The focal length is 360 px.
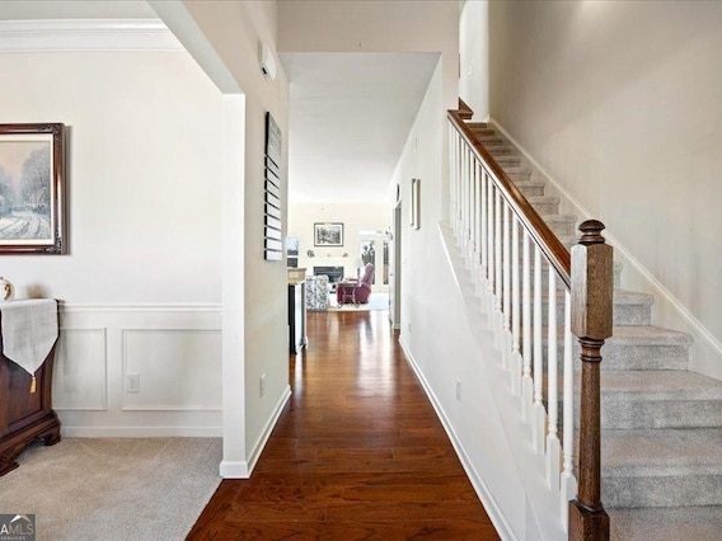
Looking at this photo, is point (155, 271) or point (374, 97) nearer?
point (155, 271)

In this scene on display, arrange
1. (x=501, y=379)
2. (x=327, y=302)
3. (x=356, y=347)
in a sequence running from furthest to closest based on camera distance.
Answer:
(x=327, y=302) > (x=356, y=347) > (x=501, y=379)

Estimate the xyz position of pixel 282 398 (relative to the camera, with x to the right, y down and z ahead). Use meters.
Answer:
(-0.62, 1.01, 2.86)

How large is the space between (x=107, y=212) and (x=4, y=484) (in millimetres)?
1584

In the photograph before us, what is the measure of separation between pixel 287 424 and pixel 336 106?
2.87 metres

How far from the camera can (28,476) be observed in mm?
1938

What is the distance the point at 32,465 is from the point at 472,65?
5998mm

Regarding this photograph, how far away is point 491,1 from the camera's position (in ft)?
14.5

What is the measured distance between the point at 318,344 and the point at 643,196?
3.87 metres

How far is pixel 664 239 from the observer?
2014 mm

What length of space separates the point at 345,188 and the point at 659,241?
620cm

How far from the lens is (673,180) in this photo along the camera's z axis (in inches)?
76.9

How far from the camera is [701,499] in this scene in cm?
130

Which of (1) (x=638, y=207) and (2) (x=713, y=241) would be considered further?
(1) (x=638, y=207)

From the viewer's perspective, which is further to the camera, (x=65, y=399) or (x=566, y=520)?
(x=65, y=399)

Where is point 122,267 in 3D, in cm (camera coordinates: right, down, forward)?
(-158, -2, 241)

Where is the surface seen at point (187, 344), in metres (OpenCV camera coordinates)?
(-1.15, 0.49, 2.41)

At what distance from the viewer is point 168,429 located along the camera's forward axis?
2.40 metres

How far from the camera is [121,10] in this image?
2234 millimetres

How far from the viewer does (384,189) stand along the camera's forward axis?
773cm

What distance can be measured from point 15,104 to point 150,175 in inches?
39.1

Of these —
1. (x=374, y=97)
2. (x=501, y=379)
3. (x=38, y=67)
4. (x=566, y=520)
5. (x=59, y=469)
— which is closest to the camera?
(x=566, y=520)

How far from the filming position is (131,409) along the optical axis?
240 centimetres
